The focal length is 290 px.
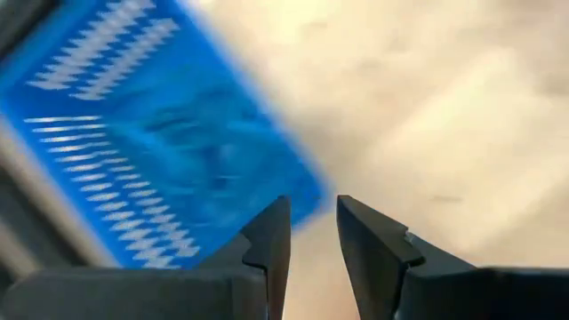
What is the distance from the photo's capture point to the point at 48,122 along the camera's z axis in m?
0.167

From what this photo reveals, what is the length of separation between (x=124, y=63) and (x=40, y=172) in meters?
0.113

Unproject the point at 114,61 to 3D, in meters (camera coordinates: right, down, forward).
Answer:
(-0.108, -0.063, 0.178)

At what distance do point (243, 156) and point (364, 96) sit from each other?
0.088 meters

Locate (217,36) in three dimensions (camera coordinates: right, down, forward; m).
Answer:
(-0.046, -0.084, 0.191)

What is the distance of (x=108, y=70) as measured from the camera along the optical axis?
0.181 m

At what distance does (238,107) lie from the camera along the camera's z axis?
0.189 metres

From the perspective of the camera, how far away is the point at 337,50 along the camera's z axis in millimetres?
183

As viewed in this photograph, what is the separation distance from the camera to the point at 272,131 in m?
0.190

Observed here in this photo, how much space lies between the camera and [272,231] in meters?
0.074

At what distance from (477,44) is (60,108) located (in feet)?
0.850

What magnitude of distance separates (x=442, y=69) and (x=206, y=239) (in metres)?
0.190

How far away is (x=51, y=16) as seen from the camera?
0.193m

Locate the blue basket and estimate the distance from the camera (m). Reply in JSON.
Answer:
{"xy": [133, 133], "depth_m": 0.199}

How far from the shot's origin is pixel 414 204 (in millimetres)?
188
